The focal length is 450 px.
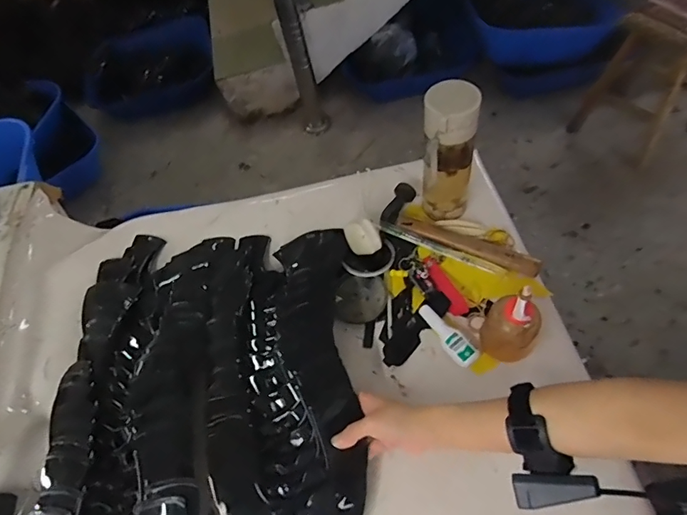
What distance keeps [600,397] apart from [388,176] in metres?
0.472

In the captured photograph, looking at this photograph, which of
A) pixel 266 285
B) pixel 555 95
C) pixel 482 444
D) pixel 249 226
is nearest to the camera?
pixel 482 444

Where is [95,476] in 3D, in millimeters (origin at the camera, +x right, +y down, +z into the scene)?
(-279, 245, 508)

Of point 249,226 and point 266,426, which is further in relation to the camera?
point 249,226

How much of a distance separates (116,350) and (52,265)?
0.199 meters

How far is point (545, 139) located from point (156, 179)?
1438 millimetres

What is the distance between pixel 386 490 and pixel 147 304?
16.12 inches

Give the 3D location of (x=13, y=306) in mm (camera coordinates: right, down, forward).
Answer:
(-470, 70, 641)

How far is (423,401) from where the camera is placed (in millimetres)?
575

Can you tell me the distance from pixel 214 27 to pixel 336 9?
558mm

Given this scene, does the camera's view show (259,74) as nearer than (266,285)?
No

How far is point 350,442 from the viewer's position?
19.49 inches

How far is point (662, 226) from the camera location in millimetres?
1348

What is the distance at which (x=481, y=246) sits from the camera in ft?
2.154

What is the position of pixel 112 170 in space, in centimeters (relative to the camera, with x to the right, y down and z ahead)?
(-88.5, -33.4, 172.9)

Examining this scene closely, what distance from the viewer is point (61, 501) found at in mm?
492

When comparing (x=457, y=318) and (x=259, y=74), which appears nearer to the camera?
(x=457, y=318)

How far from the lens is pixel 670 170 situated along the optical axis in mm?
1350

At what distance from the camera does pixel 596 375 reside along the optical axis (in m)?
1.236

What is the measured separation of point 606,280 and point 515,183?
1.326 ft

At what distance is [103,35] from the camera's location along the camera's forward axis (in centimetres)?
206.8

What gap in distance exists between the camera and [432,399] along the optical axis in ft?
1.885

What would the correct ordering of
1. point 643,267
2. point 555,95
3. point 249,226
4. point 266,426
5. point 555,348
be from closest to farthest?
point 266,426
point 555,348
point 249,226
point 643,267
point 555,95
